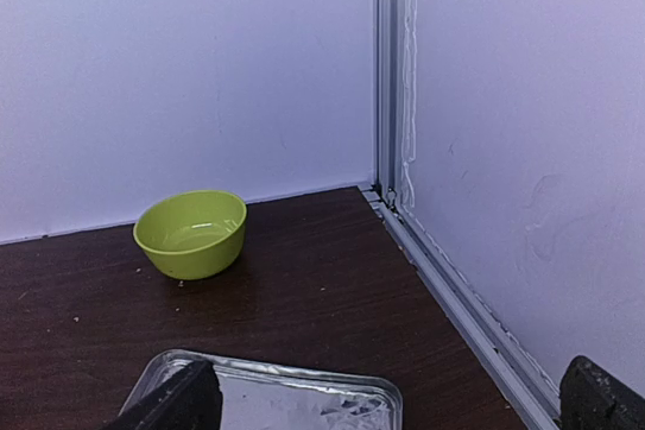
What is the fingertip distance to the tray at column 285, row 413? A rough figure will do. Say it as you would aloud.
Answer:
seven inches
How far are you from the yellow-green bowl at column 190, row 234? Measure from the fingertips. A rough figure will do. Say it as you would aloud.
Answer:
fourteen inches
